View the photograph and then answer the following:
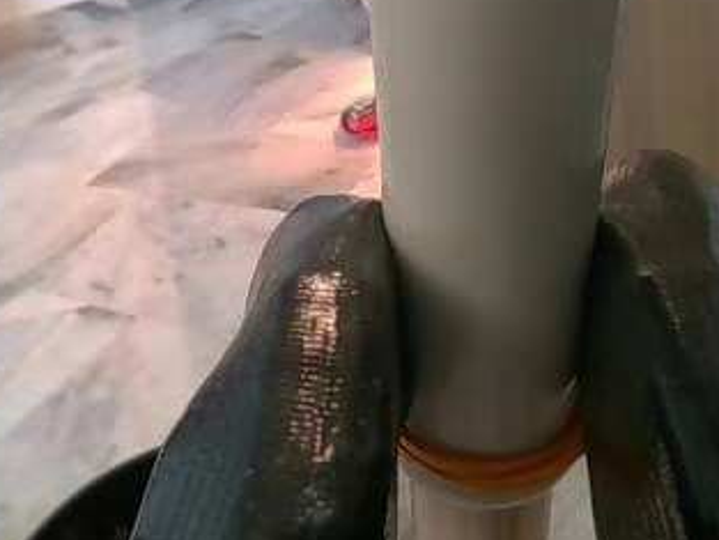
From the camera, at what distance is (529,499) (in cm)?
10.5

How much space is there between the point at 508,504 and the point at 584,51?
0.054m

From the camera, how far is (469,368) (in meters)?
0.090

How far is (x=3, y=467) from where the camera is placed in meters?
1.248

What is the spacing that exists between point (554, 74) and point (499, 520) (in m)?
0.057

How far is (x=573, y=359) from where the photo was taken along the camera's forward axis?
0.094 m

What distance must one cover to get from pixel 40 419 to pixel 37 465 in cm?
8.7

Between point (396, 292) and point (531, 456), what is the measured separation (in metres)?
0.028

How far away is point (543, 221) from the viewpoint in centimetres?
8.0

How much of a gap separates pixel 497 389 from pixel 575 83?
0.033 m

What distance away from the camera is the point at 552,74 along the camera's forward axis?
0.234 ft

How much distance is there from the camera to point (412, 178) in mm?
80

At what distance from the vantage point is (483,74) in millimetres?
71

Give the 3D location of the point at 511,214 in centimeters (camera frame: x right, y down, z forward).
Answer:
(1.3, -0.5, 7.8)

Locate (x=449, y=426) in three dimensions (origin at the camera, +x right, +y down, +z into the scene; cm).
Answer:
(0.9, 1.6, 9.6)

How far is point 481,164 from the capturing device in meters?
0.076

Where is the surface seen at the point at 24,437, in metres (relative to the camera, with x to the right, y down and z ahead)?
(-0.437, 0.216, 1.283)

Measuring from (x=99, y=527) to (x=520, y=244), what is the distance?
0.766 meters
